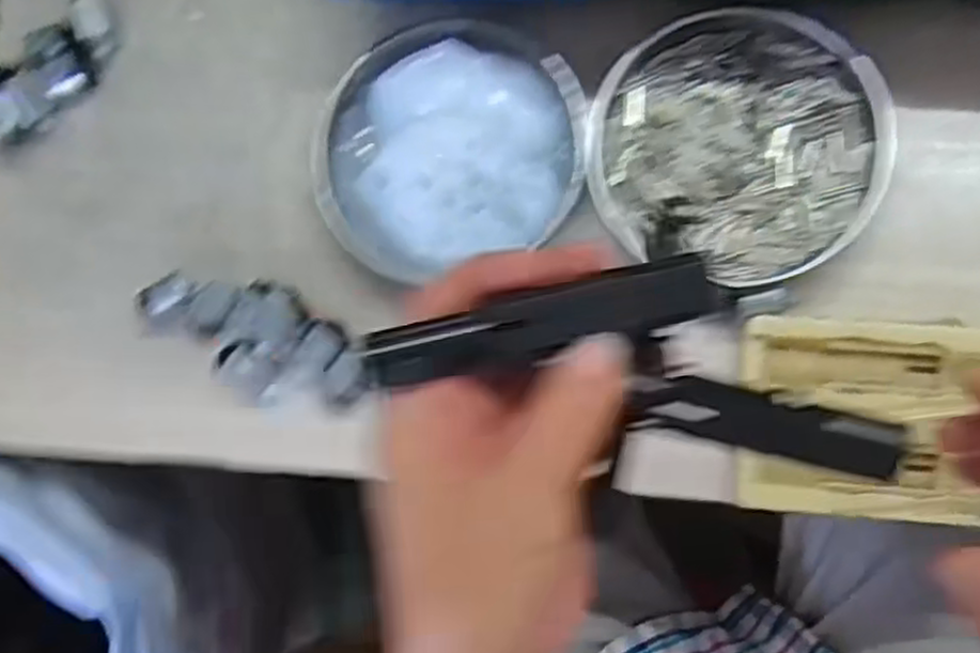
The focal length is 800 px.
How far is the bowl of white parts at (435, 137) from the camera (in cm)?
40.0
